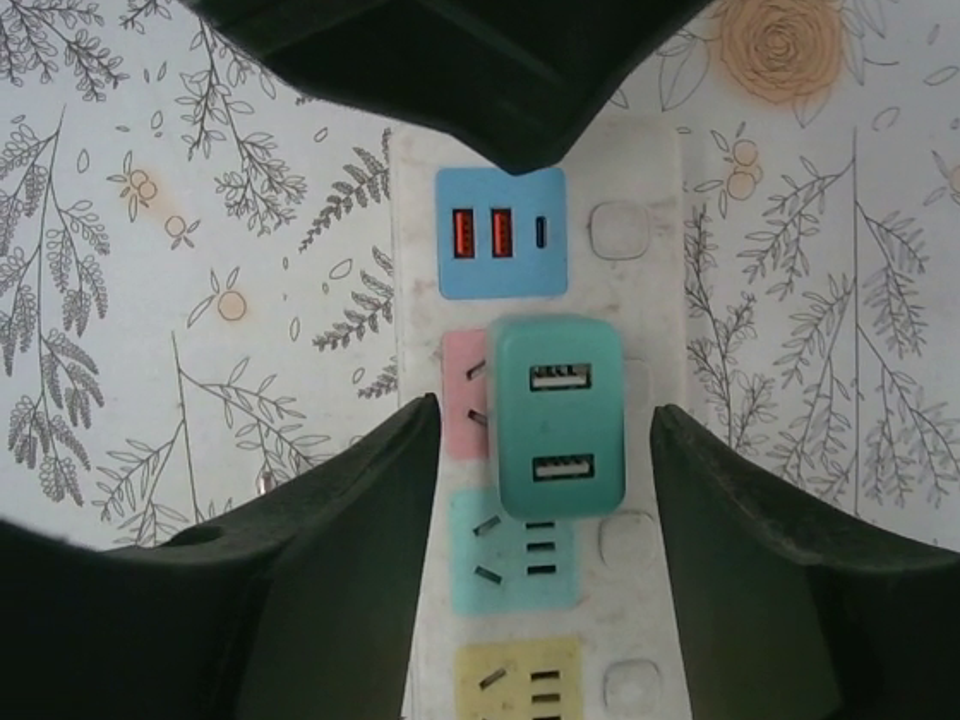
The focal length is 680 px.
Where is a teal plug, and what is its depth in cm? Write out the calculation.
Location: (554, 366)
Edge pixels: (554, 315), (559, 518)
Span in the image = √((559 − 554)² + (518 − 315)²) = 203 px
Real span ≈ 4.0 cm
Depth = focal length × real span / span in the image = 680 × 4.0 / 203 = 13.4 cm
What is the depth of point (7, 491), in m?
0.192
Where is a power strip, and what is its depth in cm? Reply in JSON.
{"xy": [546, 636], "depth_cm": 18.1}
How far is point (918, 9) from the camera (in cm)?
22.1
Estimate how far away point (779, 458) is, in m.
0.220
